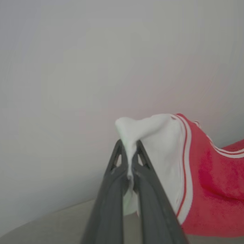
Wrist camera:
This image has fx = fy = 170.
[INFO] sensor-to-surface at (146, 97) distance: 36.3 centimetres
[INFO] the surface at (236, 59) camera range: 34.2 centimetres
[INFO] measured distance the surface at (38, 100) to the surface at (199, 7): 32.7 centimetres
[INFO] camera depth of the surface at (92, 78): 31.8 centimetres
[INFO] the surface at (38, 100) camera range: 32.8 centimetres
